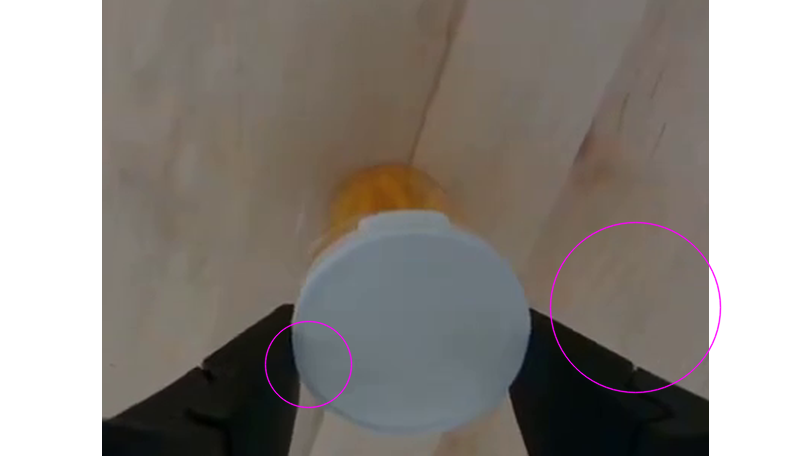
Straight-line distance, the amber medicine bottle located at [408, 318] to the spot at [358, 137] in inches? About 2.8 inches
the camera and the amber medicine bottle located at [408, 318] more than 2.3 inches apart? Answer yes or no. Yes
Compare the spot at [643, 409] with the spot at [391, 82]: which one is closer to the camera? The spot at [643, 409]
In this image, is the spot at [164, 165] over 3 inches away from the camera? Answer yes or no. Yes
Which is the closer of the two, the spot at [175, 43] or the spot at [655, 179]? The spot at [175, 43]
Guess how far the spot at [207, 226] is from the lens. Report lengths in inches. About 6.0 inches
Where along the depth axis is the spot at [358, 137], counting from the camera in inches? About 5.9 inches
